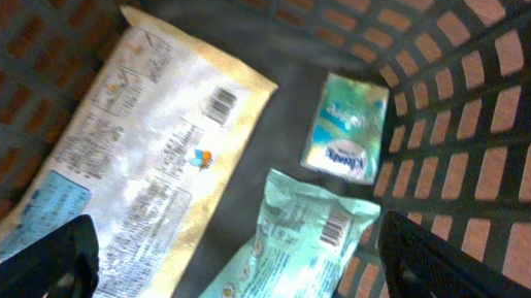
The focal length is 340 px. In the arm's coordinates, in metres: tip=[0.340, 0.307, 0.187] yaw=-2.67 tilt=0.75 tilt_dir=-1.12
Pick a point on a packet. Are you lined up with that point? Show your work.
Packet: pixel (288, 265)
Going straight down, the gripper lands at: (232, 220)
Error right in the picture ≈ 0.037 m
Error up in the picture ≈ -0.028 m
Picture right, in the arm's axes = (cos(yaw), sin(yaw)) = (cos(-2.67), sin(-2.67)) = (-0.891, -0.454)
Picture up, in the arm's axes = (-sin(yaw), cos(yaw)) = (0.454, -0.891)
Move = error right × picture right + error up × picture up = 0.037 × (-0.891, -0.454) + (-0.028) × (0.454, -0.891) = (-0.046, 0.008) m
Target = tip + move = (0.340, 0.307) + (-0.046, 0.008) = (0.294, 0.315) m
Distance to move = √((-0.046)² + 0.008²) = 0.047 m
Lined up (within 0.02 m)? 0.047 ≥ 0.02, so no
